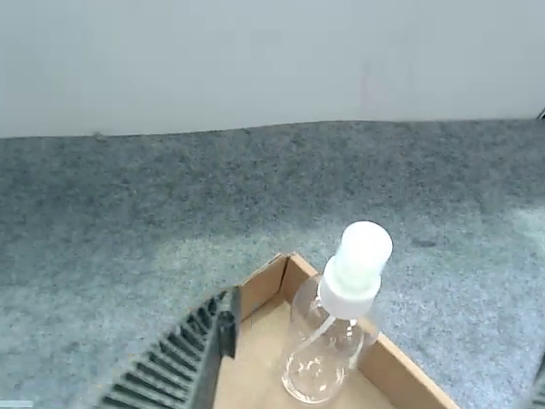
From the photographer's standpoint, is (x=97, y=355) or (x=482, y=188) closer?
(x=97, y=355)

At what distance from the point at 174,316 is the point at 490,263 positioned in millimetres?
235

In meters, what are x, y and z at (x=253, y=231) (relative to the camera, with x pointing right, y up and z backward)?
(-0.015, -0.021, -0.331)

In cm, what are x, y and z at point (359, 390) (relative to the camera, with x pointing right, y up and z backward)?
(5.3, -11.3, -26.1)

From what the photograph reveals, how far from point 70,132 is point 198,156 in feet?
0.363

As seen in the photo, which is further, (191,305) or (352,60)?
(352,60)

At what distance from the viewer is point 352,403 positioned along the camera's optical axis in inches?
10.08

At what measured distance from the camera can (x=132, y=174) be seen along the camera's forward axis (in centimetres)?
35.5

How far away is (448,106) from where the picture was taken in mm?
409

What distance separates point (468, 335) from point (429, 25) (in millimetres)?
232

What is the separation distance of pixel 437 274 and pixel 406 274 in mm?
24

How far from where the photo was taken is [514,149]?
40.5cm

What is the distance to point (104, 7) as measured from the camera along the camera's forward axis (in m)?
0.296

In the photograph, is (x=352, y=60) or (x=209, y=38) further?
(x=352, y=60)

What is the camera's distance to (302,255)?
12.65 inches

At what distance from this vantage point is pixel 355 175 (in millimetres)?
372

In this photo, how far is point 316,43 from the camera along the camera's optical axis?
0.339 metres

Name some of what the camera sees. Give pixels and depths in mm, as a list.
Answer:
- cardboard box (410, 389): 235 mm
